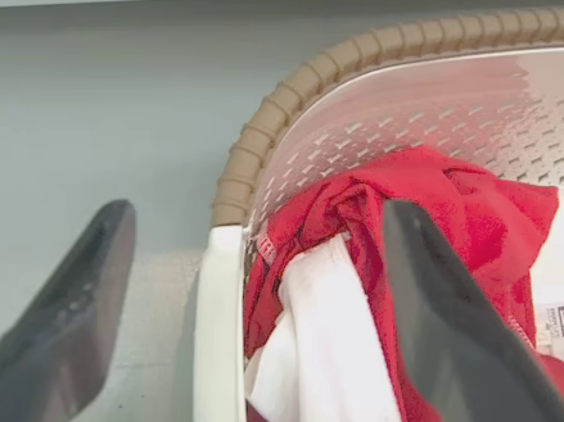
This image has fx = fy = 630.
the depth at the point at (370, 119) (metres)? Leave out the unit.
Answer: 0.224
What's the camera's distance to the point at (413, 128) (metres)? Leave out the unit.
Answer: 0.239
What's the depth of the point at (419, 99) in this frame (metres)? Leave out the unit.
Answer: 0.223
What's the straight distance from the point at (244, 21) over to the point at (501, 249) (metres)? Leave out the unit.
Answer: 0.183
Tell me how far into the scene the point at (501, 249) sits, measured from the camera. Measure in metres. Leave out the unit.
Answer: 0.251
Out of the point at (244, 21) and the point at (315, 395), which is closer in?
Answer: point at (315, 395)
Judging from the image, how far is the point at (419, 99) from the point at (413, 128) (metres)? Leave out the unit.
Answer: 0.019
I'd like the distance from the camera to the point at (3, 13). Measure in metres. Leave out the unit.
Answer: 0.317
